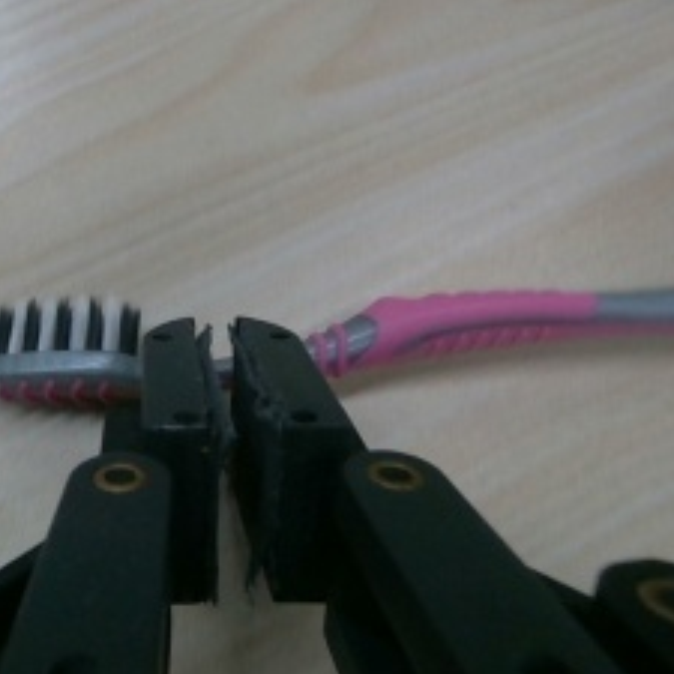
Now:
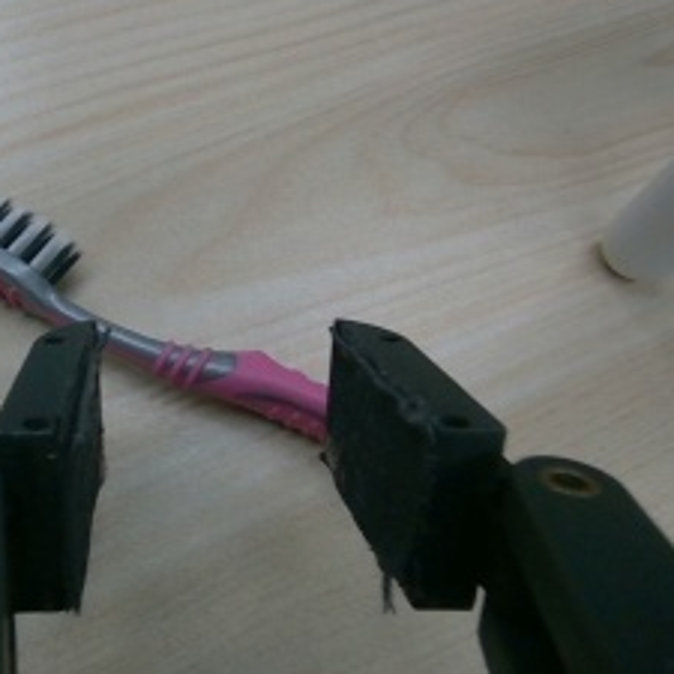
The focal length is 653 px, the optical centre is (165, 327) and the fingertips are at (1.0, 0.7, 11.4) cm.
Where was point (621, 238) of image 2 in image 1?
out of view
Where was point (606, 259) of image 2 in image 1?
out of view
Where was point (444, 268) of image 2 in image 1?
[586, 38]
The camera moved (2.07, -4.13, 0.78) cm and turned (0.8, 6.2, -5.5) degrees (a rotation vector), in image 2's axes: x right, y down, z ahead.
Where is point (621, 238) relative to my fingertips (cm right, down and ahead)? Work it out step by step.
Same point in image 1: out of view, so can't triangulate
Estimated depth ≈ 14.3 cm
Right of the camera = (x − centre x) × depth ÷ focal length = (621 − 165) × 14.3 ÷ 653 = 10.0 cm
Down from the camera = (y − centre y) × depth ÷ focal length = (238 − 327) × 14.3 ÷ 653 = -1.9 cm
From the fingertips = (right, down, depth) − fingertips = (10.0, -1.9, 14.3) − (1.0, 0.7, 11.4) = (9.0, -2.6, 2.9) cm
Between the fingers? no
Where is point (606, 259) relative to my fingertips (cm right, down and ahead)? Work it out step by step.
Same point in image 1: out of view, so can't triangulate
Estimated depth ≈ 14.8 cm
Right of the camera = (x − centre x) × depth ÷ focal length = (606 − 165) × 14.8 ÷ 653 = 10.0 cm
Down from the camera = (y − centre y) × depth ÷ focal length = (259 − 327) × 14.8 ÷ 653 = -1.5 cm
From the fingertips = (right, down, depth) − fingertips = (10.0, -1.5, 14.8) − (1.0, 0.7, 11.4) = (9.0, -2.2, 3.4) cm
Between the fingers? no
